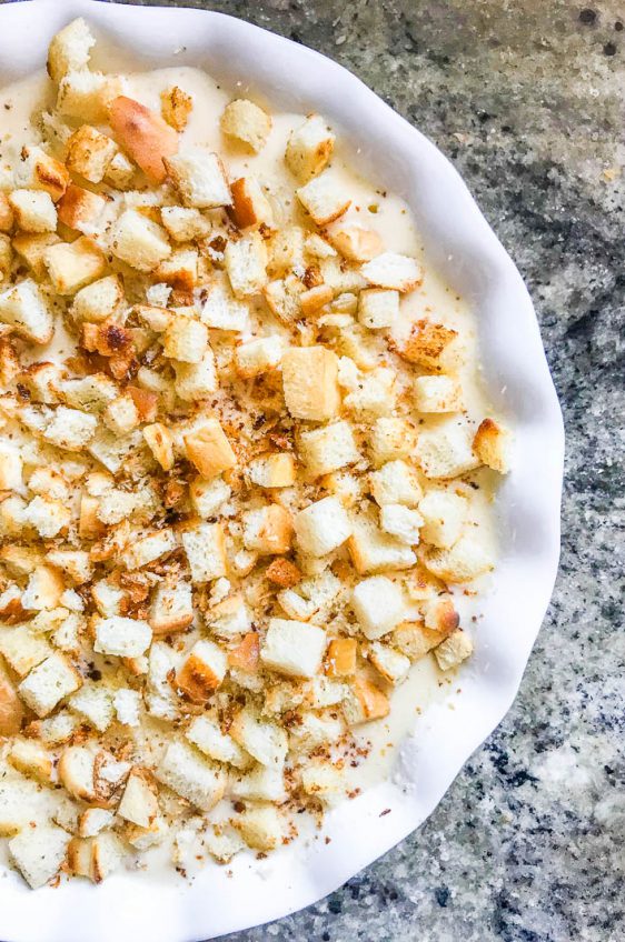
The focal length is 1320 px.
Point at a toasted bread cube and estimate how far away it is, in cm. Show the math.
Pixel: (142, 136)
Edges: (117, 98), (166, 176)
Span in the image = sqrt((166 - 117)^2 + (176 - 98)^2) = 92 px
Physical span ≈ 2.6 cm
Distance from the camera = focal length * physical span / span in the image = 1320 * 2.6 / 92 = 37.3 cm
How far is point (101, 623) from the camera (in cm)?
38.1
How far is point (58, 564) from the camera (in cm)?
38.1
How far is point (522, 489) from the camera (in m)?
0.39
